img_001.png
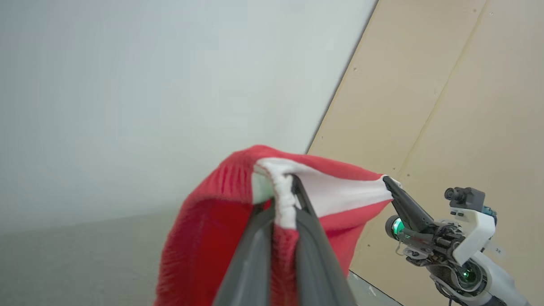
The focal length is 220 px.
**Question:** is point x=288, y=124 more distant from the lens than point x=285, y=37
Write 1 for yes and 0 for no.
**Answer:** 1

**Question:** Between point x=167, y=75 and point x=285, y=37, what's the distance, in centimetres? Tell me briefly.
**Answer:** Around 51.6 centimetres.

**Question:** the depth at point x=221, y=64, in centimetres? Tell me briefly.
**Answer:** It's 72.3 centimetres away.

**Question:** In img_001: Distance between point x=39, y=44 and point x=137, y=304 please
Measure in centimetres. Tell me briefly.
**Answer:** Just about 49.3 centimetres.

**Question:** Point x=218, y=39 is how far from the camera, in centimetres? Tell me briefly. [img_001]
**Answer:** Maybe 67.3 centimetres.

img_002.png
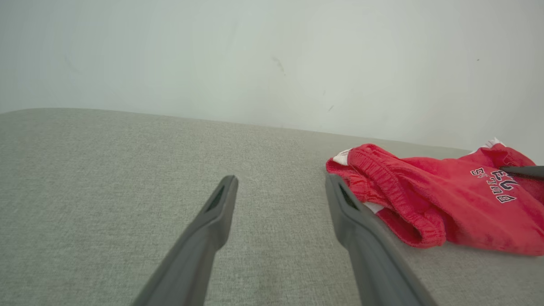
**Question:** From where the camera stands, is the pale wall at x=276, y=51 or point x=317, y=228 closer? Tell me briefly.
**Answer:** Point x=317, y=228 is nearer the lens.

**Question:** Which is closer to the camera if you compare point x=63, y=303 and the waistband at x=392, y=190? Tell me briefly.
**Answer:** Point x=63, y=303, I think.

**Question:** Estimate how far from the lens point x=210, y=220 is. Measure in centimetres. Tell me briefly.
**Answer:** It's roughly 7.7 centimetres from the lens.

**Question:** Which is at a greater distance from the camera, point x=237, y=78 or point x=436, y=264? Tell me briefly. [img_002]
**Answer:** Point x=237, y=78 is the farther one.

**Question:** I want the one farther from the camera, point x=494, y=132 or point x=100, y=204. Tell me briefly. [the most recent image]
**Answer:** The more distant is point x=494, y=132.

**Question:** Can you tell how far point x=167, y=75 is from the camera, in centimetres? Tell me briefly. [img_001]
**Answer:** It's about 60.6 centimetres away.

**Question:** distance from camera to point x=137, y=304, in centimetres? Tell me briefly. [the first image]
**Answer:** Approximately 33.3 centimetres.

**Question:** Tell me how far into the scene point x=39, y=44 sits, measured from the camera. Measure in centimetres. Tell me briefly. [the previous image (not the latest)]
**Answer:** Approximately 38.9 centimetres.

